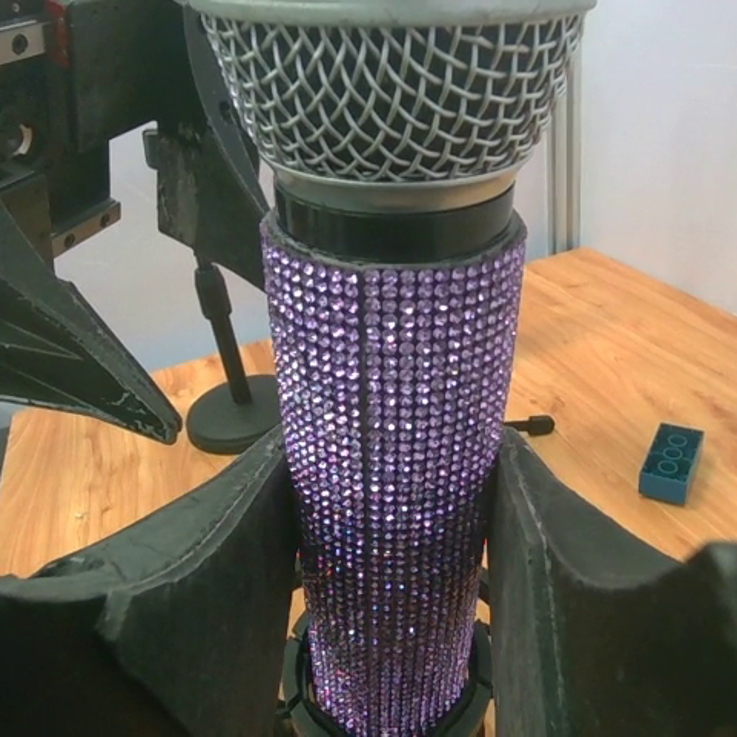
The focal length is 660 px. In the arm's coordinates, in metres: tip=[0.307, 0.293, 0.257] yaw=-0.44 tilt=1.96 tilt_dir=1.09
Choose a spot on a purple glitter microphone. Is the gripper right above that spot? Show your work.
Purple glitter microphone: pixel (393, 92)
Spot straight below the gripper: below the picture
Offset right in the picture ≈ 0.013 m
Offset up in the picture ≈ -0.047 m (measured parallel to the ground, though from here the point appears above the landing spot)
Picture right, in the arm's axes = (cos(yaw), sin(yaw)) = (cos(-0.44), sin(-0.44)) = (0.905, -0.426)
Picture up, in the arm's axes = (-sin(yaw), cos(yaw)) = (0.426, 0.905)
Move = offset right × picture right + offset up × picture up = 0.013 × (0.905, -0.426) + (-0.047) × (0.426, 0.905) = (-0.008, -0.048) m
Target = tip + move = (0.307, 0.293) + (-0.008, -0.048) = (0.299, 0.245) m
Distance to move = √((-0.008)² + (-0.048)²) = 0.049 m
Lined up (within 0.02 m)? 0.049 ≥ 0.02, so no
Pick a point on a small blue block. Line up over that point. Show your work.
Small blue block: pixel (674, 452)
Spot straight below the gripper: below the picture
Offset right in the picture ≈ 0.170 m
Offset up in the picture ≈ 0.266 m
Picture right, in the arm's axes = (cos(yaw), sin(yaw)) = (cos(-0.44), sin(-0.44)) = (0.905, -0.426)
Picture up, in the arm's axes = (-sin(yaw), cos(yaw)) = (0.426, 0.905)
Move = offset right × picture right + offset up × picture up = 0.170 × (0.905, -0.426) + 0.266 × (0.426, 0.905) = (0.267, 0.168) m
Target = tip + move = (0.307, 0.293) + (0.267, 0.168) = (0.574, 0.461) m
Distance to move = √(0.267² + 0.168²) = 0.315 m
Already lined up (within 0.02 m)? 0.315 ≥ 0.02, so no
